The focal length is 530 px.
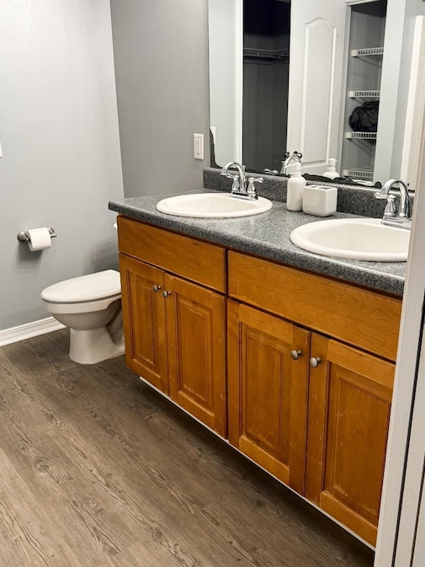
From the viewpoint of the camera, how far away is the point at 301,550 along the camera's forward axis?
1.61 meters

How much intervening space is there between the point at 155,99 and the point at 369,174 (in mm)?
1350

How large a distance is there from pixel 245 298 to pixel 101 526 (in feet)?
2.82

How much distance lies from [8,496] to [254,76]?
1877 mm

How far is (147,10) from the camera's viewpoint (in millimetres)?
2597

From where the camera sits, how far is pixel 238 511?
1.76m

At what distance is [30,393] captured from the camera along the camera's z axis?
248 centimetres

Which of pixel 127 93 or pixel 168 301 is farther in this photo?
pixel 127 93

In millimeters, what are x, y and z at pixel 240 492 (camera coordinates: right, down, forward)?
(97, 719, 1843)

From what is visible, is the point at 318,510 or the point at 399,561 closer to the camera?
the point at 399,561

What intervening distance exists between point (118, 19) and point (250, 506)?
97.7 inches

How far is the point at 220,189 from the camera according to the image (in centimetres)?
248

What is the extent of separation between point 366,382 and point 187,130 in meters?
1.68

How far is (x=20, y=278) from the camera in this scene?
2932 mm

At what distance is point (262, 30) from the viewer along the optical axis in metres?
2.13

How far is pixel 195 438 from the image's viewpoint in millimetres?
2131

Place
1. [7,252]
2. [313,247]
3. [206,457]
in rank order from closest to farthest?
[313,247] → [206,457] → [7,252]

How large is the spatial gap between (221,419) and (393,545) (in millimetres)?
843

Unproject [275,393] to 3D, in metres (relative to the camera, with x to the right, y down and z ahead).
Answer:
(0.20, 0.34, 1.65)

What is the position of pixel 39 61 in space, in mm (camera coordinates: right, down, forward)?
(-894, -1143, 2710)

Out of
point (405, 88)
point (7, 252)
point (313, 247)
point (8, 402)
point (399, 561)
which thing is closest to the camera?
point (399, 561)

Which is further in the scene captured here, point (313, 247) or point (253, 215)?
point (253, 215)

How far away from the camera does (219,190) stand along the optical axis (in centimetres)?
249
